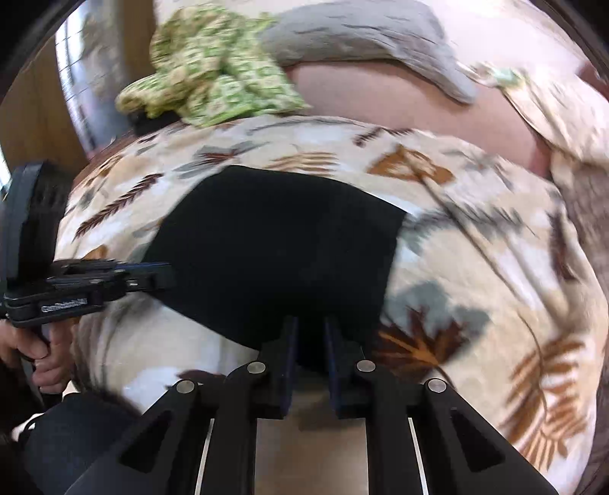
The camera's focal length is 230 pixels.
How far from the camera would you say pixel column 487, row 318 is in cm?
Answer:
15.9 centimetres
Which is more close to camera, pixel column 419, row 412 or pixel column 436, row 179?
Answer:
Pixel column 419, row 412
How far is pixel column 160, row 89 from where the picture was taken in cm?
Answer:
42.3 centimetres
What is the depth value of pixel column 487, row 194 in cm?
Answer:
26.8 centimetres
